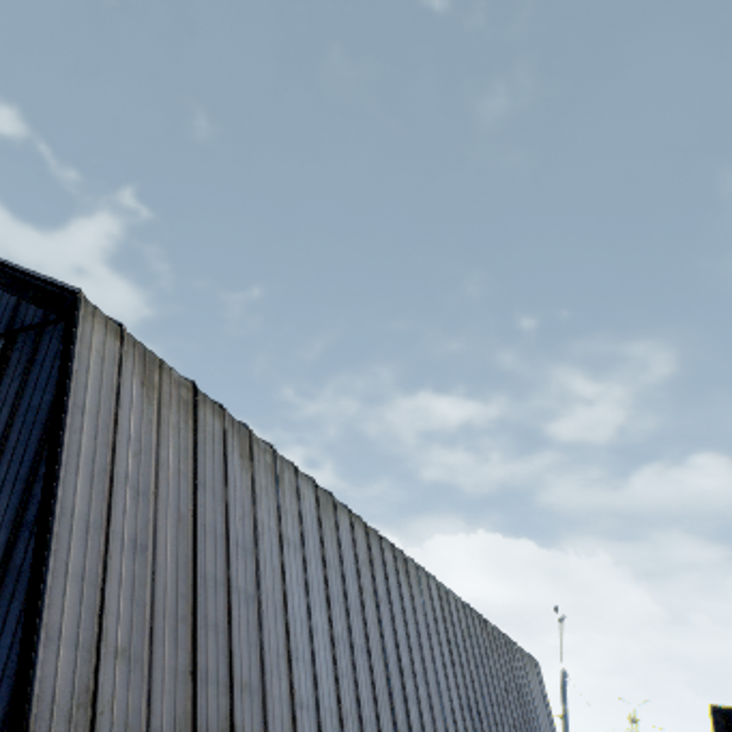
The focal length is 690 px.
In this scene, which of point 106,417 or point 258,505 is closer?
point 106,417

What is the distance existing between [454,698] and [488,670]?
802 centimetres

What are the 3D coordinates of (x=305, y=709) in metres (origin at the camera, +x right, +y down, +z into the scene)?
(-1.66, 9.00, 17.66)

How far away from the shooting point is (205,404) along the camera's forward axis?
1810cm

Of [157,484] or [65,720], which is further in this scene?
[157,484]

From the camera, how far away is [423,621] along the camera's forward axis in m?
29.8

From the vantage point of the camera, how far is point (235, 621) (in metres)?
15.9

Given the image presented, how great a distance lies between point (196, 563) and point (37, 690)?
17.6ft

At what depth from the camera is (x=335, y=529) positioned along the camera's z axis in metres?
23.9

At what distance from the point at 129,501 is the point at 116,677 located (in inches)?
137

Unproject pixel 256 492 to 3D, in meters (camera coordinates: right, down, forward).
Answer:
(-3.17, 3.55, 18.94)

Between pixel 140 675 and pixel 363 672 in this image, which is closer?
pixel 140 675

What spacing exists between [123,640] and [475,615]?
30.1 metres

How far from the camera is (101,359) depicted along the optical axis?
47.3ft

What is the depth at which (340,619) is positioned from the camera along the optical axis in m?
21.7

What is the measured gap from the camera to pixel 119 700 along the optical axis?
11.5m

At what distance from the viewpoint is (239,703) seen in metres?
14.9

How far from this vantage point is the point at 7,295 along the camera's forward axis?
16393mm

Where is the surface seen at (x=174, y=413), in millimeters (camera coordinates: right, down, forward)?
(-4815, 1164, 16519)

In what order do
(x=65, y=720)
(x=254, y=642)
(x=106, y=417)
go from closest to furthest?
(x=65, y=720) → (x=106, y=417) → (x=254, y=642)

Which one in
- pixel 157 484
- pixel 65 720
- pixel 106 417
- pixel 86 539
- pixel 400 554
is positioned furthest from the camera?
pixel 400 554

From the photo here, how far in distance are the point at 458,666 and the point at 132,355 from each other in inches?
944

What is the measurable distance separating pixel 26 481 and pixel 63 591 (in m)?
2.69
